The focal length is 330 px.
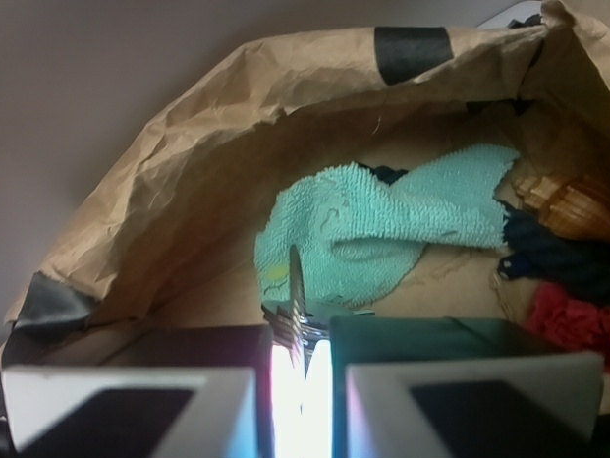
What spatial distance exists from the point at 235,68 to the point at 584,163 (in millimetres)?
172

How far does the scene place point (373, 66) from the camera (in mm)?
103

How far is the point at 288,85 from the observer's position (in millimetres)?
116

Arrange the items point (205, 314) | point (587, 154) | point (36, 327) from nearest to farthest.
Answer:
point (36, 327)
point (587, 154)
point (205, 314)

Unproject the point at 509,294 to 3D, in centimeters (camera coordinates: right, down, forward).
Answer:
(11.2, 3.6, 17.6)

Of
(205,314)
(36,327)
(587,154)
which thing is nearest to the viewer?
(36,327)

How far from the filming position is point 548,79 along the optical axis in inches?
4.66

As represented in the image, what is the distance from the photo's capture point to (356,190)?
14.9 cm

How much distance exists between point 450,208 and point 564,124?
8.7 cm

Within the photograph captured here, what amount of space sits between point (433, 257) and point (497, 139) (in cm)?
7.7

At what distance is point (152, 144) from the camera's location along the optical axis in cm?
11.0

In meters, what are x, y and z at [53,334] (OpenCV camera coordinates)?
(-0.083, 0.035, 0.098)

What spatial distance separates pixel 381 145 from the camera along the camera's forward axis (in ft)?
0.658

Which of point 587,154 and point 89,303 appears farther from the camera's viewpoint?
point 587,154

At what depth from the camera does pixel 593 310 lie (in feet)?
0.445

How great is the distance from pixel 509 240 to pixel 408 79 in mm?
108

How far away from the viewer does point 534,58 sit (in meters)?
0.108

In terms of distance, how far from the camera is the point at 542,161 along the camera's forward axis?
169 mm

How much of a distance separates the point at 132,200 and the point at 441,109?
17.6 centimetres

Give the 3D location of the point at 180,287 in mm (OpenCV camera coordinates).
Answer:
(-82, 38, 208)

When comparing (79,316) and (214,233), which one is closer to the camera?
(79,316)

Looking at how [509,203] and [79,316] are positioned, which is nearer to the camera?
[79,316]

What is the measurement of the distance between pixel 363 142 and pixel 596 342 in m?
0.154
